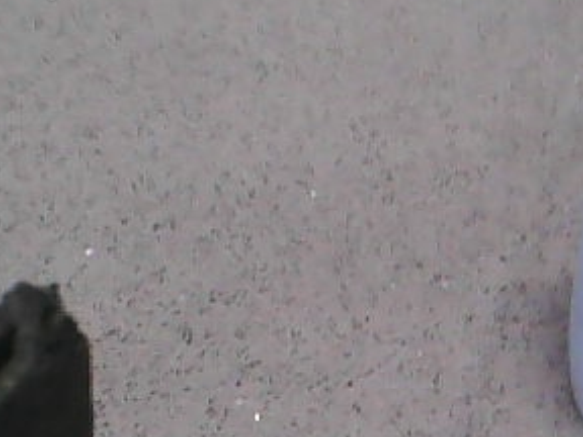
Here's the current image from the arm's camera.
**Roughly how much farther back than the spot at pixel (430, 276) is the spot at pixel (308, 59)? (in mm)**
Around 115 mm.

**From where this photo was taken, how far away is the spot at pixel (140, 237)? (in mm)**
Around 441 mm.

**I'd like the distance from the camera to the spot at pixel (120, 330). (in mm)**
Around 405 mm.

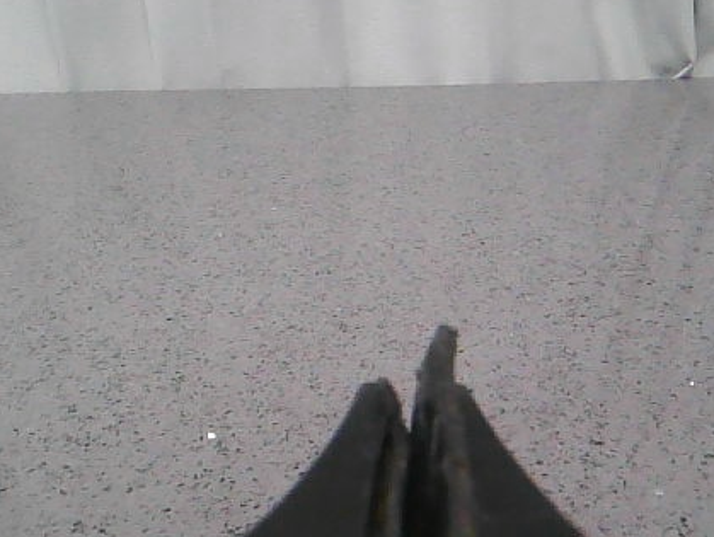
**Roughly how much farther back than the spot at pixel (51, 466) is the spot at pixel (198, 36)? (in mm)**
Around 437 mm.

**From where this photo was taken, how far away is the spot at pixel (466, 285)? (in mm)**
Around 487 mm.

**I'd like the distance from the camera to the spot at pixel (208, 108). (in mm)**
Around 788 mm.

